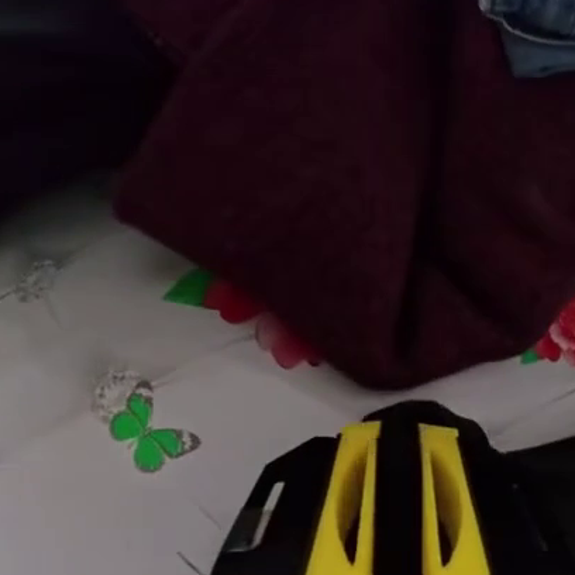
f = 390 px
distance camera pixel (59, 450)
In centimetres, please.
Roughly 21.7cm.
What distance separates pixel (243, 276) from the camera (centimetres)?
Roughly 23.4cm.
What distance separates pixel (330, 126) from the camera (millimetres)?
Roughly 200mm.
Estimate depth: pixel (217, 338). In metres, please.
Roughly 0.249m.
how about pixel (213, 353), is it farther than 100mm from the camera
Yes.
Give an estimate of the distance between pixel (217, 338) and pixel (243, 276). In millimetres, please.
Roughly 43mm.
